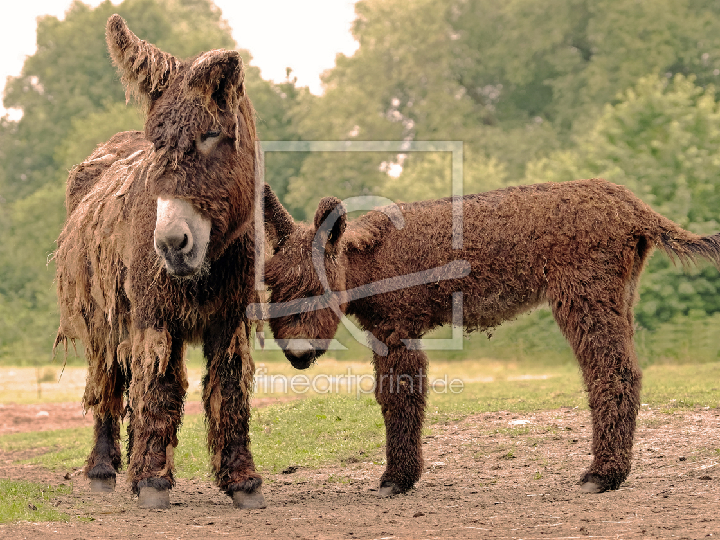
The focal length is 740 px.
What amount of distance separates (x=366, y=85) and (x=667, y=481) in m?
33.1

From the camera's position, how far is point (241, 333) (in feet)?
16.7

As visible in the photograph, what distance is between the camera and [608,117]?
2340 centimetres

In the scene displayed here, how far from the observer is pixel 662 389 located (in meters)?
10.2

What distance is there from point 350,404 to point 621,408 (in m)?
4.62

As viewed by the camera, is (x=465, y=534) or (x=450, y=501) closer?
(x=465, y=534)

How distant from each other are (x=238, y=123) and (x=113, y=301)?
5.48 ft

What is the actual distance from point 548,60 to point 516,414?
28994mm

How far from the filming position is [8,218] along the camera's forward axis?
38.9 metres

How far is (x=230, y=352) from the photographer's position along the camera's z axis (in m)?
5.05

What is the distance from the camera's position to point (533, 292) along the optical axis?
5480 millimetres

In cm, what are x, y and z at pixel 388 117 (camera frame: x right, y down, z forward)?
(140, -746, 3610)

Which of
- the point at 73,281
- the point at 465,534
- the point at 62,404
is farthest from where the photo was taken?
the point at 62,404

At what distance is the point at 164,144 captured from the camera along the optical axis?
14.7 feet

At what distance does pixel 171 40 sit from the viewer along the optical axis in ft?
133

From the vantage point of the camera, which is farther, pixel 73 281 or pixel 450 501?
pixel 73 281

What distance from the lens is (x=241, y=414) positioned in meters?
5.13

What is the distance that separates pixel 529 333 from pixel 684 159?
7.56m

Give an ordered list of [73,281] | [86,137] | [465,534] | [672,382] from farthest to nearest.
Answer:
[86,137], [672,382], [73,281], [465,534]

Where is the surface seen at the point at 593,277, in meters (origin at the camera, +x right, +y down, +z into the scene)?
(1.65, 0.05, 5.23)

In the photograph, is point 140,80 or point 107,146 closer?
point 140,80

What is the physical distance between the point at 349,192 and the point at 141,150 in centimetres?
2171

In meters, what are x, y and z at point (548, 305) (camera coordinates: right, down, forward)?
(1.45, 0.27, 5.66)
